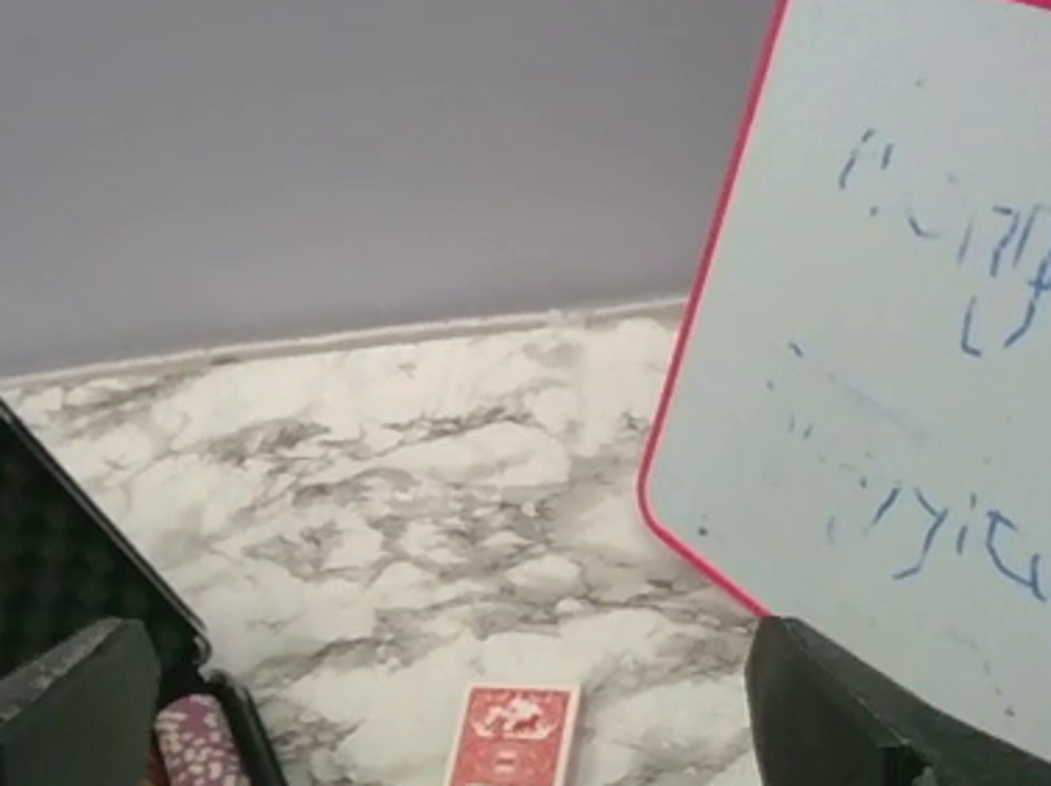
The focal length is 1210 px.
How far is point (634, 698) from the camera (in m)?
0.62
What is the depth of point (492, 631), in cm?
67.7
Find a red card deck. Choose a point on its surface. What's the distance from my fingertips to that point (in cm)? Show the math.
Where the fingertips would meet: at (454, 643), depth ≈ 14.9 cm
Red card deck: at (511, 753), depth ≈ 60.7 cm
Forward = object depth - fingertip depth = 60.7 - 14.9 = 45.8 cm
Right of the fingertips ≈ 1.2 cm
Down from the fingertips ≈ 11.4 cm
Total distance = sqrt(forward^2 + right^2 + down^2) = sqrt(45.8^2 + 1.2^2 + 11.4^2) = 47.2 cm
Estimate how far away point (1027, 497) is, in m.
0.47
